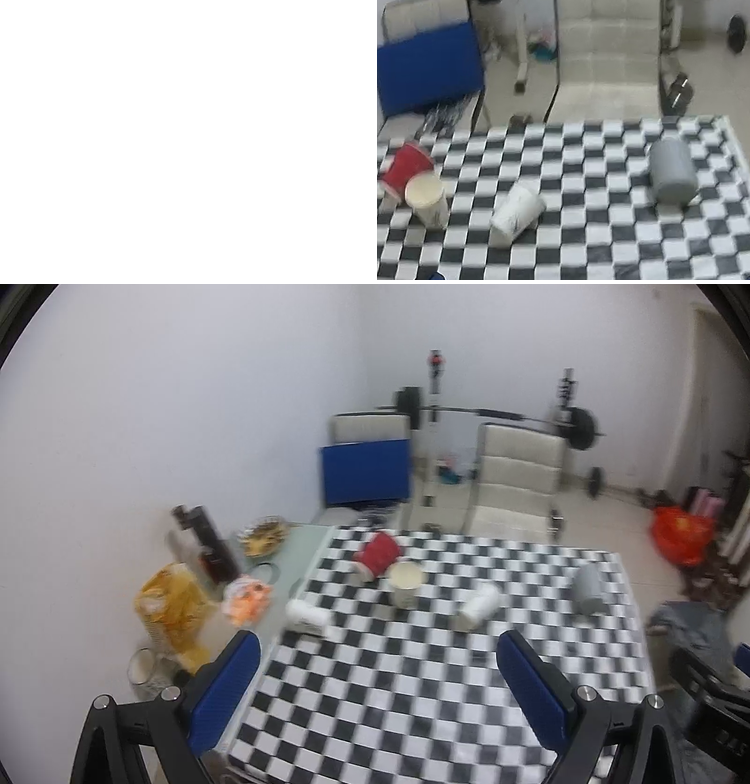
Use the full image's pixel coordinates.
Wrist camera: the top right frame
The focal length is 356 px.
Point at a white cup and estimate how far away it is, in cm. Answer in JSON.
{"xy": [516, 213], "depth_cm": 58.6}
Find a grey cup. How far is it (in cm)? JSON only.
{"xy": [670, 173], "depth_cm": 61.7}
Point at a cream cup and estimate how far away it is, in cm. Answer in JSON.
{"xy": [428, 200], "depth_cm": 57.4}
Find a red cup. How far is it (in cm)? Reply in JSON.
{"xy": [404, 165], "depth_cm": 64.6}
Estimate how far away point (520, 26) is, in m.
2.165
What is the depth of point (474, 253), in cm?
59.5
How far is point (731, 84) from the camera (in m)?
2.168
